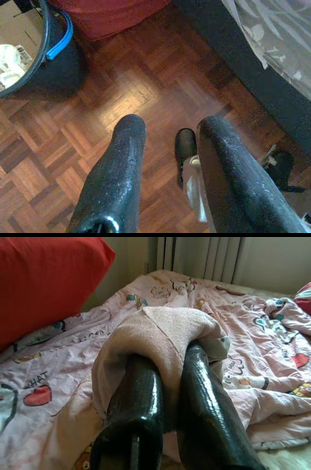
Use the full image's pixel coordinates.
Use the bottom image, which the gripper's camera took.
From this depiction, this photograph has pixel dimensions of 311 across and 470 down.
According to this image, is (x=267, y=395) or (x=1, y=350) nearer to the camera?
(x=267, y=395)

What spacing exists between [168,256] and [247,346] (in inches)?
38.23

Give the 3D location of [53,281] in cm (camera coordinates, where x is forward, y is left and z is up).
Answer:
(50.6, 26.5, 18.7)

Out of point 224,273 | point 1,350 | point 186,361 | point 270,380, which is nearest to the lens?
point 186,361

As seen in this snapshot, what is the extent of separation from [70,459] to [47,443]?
57mm

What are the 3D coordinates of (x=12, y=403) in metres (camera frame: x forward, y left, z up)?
(0.466, 0.341, -0.123)

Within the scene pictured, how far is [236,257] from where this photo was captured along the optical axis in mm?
1240

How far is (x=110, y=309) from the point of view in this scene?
842mm

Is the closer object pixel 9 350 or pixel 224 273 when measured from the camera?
pixel 9 350

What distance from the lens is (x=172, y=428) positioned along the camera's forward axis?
6.5cm

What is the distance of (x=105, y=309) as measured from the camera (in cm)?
83.7

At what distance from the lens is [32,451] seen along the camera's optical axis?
1.138 feet

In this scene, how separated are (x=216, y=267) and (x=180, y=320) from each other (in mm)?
1413

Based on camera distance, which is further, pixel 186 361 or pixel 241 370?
pixel 241 370

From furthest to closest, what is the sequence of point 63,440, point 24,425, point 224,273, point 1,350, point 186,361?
point 224,273
point 1,350
point 24,425
point 63,440
point 186,361

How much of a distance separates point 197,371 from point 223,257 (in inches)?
56.05

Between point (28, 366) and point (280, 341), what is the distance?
2.883 ft

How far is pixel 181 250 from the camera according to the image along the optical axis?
52.20 inches

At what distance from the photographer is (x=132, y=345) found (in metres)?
0.073

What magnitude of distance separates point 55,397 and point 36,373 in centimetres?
10.0

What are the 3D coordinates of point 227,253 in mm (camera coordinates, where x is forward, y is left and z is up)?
(1243, -478, 647)

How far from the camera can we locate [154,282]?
1147 mm

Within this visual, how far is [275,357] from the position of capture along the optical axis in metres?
0.659
